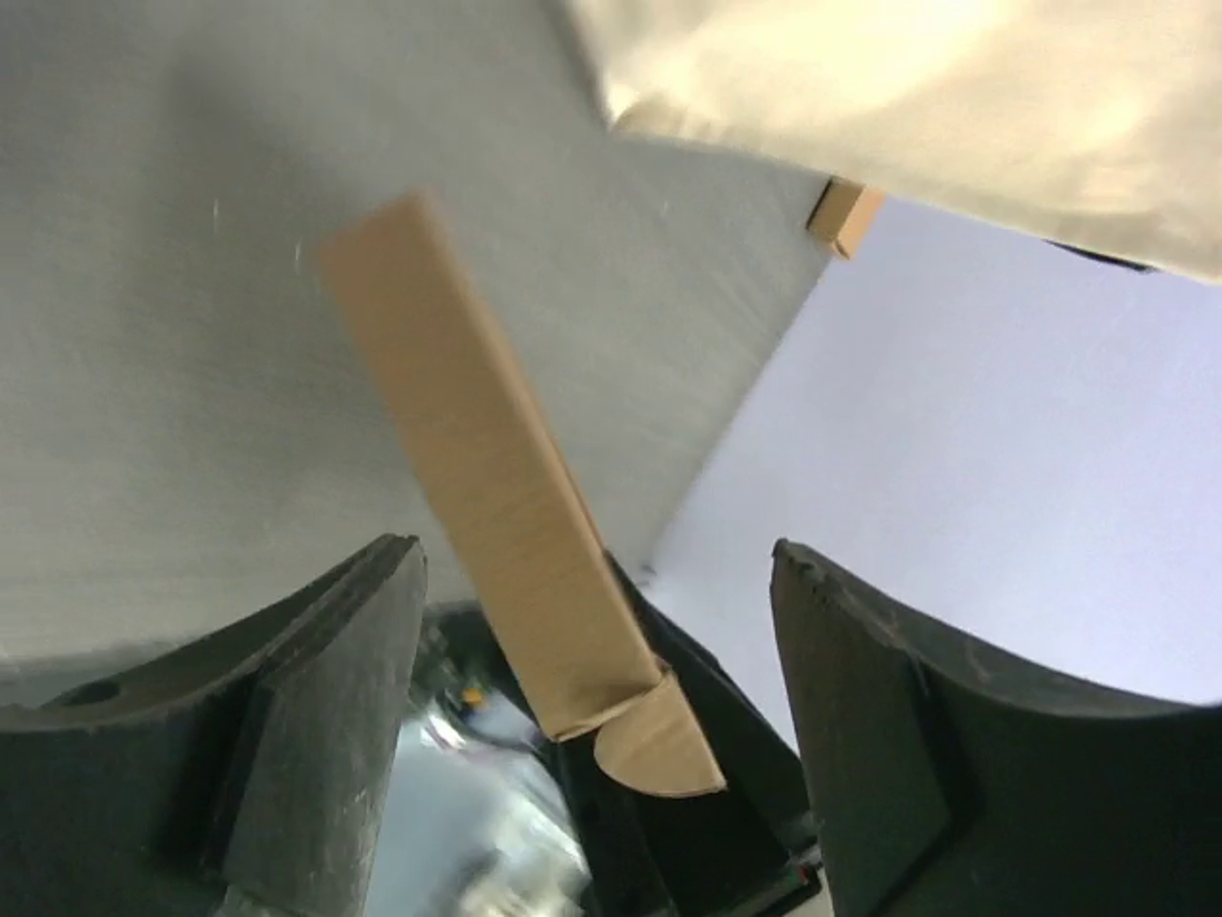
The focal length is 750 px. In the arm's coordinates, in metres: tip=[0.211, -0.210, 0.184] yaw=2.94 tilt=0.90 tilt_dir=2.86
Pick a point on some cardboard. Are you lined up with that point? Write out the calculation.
Cardboard: at (485, 457)
Where the gripper would land if it went straight down: (119, 222)
Gap right in the picture ≈ 0.013 m
Gap up in the picture ≈ -0.017 m
Picture right, in the arm's axes = (cos(yaw), sin(yaw)) = (cos(2.94), sin(2.94)) = (-0.980, 0.200)
Picture up, in the arm's axes = (-sin(yaw), cos(yaw)) = (-0.200, -0.980)
Move = gap right · picture right + gap up · picture up = 0.013 · (-0.980, 0.200) + (-0.017) · (-0.200, -0.980) = (-0.009, 0.019) m
Goal = tip + move = (0.211, -0.210) + (-0.009, 0.019) = (0.202, -0.191) m
Distance to move = √((-0.009)² + 0.019²) = 0.021 m
Lined up (within 0.02 m)? 0.021 ≥ 0.02, so no
